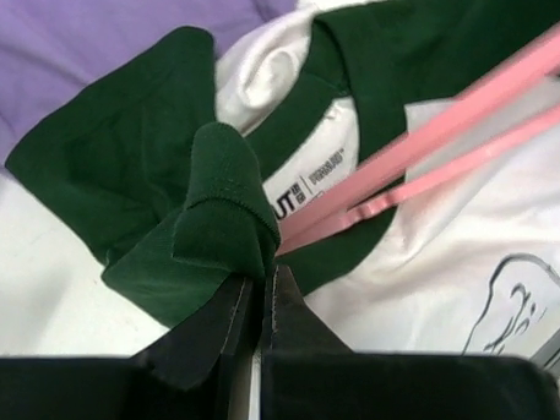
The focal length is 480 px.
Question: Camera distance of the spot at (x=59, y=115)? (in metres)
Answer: 0.309 m or so.

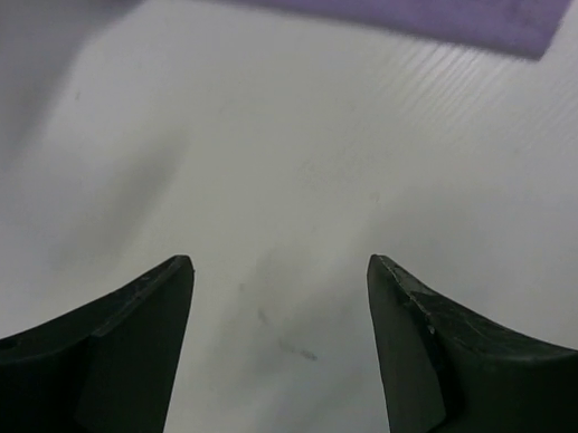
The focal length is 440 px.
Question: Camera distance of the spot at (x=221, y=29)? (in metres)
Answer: 0.228 m or so.

